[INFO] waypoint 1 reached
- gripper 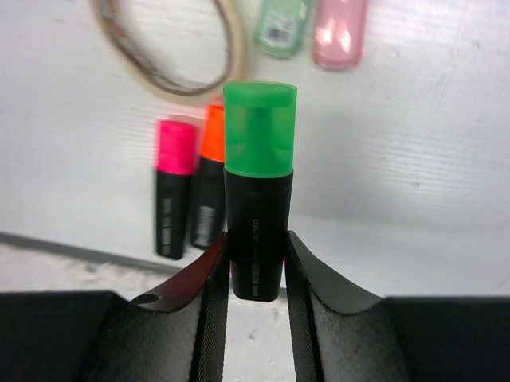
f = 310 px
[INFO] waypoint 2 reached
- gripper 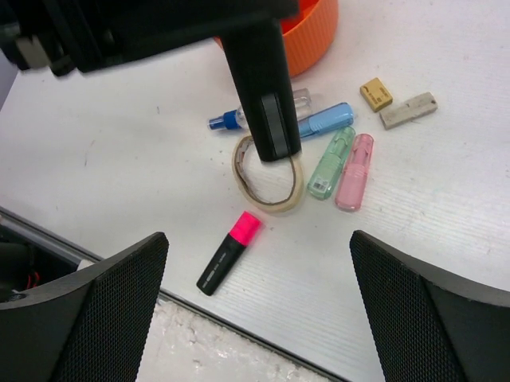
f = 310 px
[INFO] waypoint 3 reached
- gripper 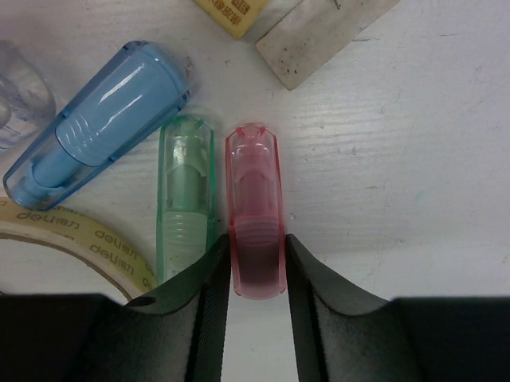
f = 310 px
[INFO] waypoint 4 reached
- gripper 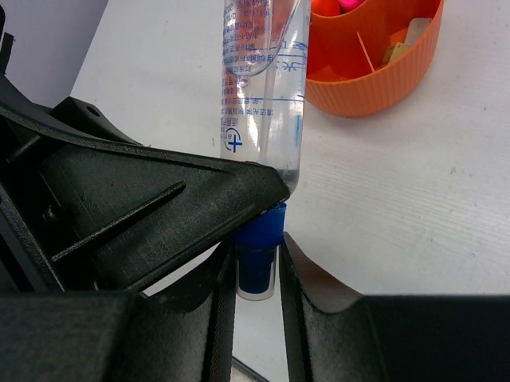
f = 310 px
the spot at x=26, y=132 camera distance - 10.1 centimetres
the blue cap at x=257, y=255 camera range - 12.5 centimetres
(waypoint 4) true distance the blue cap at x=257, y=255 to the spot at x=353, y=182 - 22.9 centimetres
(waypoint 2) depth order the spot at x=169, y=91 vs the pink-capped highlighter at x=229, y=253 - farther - the spot at x=169, y=91
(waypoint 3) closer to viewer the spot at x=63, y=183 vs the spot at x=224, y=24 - the spot at x=224, y=24
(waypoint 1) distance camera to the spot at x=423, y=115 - 18.3 centimetres
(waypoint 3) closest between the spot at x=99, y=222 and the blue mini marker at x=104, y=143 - the blue mini marker at x=104, y=143
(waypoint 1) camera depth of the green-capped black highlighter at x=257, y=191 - 11.7 centimetres
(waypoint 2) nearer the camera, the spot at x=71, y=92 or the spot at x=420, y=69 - the spot at x=420, y=69
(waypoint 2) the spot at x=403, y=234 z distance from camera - 31.4 centimetres
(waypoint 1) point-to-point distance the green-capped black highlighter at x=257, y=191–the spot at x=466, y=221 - 15.8 centimetres
